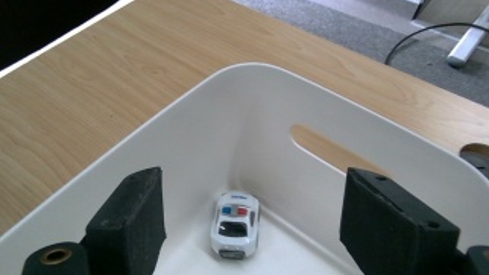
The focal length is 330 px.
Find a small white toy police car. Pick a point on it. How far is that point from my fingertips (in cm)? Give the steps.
Where the fingertips would meet: pixel (250, 198), depth ≈ 11.2 cm
Small white toy police car: pixel (234, 230), depth ≈ 27.6 cm
Ahead = object depth - fingertip depth = 27.6 - 11.2 = 16.4 cm
Right of the fingertips ≈ 0.0 cm
Down from the fingertips ≈ 3.9 cm
Total distance = sqrt(ahead^2 + right^2 + down^2) = sqrt(16.4^2 + 0.0^2 + 3.9^2) = 16.9 cm
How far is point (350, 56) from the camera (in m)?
0.447
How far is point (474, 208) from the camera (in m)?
0.167
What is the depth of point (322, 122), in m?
0.219
